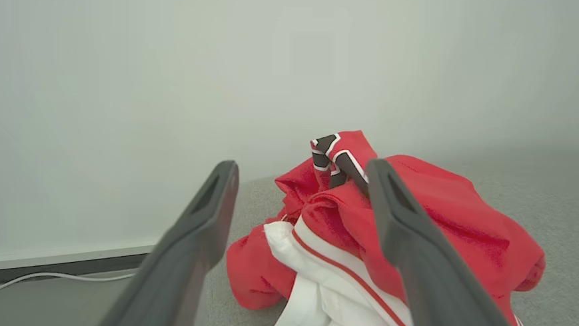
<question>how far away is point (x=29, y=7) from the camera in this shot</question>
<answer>0.401m</answer>
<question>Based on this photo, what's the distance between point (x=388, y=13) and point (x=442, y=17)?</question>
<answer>0.094m</answer>
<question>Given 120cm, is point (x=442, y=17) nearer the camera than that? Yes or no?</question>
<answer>Yes</answer>
